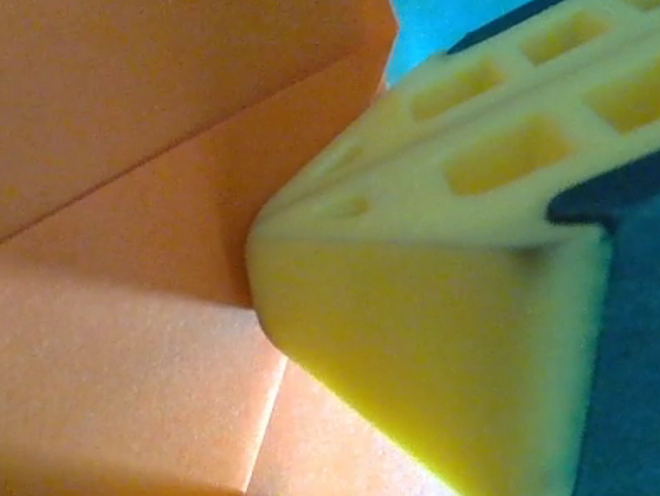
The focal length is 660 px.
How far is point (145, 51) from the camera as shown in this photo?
64 mm

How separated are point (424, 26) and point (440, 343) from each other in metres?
0.05

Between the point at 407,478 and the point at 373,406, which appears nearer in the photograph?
the point at 373,406

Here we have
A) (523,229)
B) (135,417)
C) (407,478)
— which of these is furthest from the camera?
(407,478)

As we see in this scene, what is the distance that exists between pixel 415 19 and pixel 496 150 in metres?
0.03

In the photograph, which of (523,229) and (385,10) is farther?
(385,10)

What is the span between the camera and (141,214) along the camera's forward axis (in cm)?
6.7

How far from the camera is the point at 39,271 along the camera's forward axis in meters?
0.06

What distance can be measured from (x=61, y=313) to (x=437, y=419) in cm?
3.8

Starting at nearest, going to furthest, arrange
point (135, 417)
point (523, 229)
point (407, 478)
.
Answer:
point (523, 229) → point (135, 417) → point (407, 478)

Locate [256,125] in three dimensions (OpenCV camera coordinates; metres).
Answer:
(-0.008, -0.014, 0.075)

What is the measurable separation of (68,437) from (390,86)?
0.06 m

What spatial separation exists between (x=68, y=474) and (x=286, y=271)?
3.2 cm

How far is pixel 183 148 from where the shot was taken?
0.07 metres

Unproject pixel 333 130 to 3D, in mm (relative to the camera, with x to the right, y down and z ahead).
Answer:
(0, -15, 84)

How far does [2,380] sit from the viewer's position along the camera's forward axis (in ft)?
0.20

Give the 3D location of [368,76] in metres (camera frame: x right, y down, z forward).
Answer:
(0.005, -0.022, 0.086)

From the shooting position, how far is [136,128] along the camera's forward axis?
0.214 feet

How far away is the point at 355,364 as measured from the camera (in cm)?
6.7

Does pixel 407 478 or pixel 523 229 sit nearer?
pixel 523 229

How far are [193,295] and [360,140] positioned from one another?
0.087 ft

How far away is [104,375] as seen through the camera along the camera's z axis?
2.67 inches

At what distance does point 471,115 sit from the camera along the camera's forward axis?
0.228 ft
